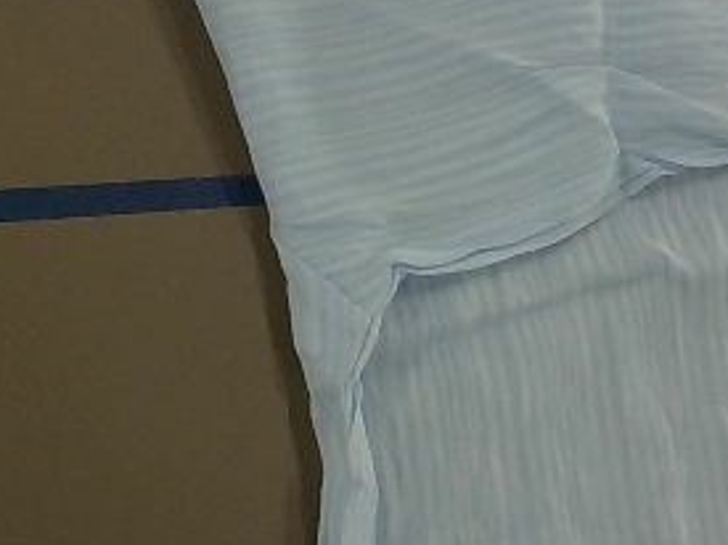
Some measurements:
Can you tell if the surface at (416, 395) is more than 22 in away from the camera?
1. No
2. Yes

1. No

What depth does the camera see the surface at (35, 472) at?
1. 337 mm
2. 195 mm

1. 337 mm

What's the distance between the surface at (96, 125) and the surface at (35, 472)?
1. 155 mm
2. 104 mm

2. 104 mm

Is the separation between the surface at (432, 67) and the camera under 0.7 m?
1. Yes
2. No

1. Yes

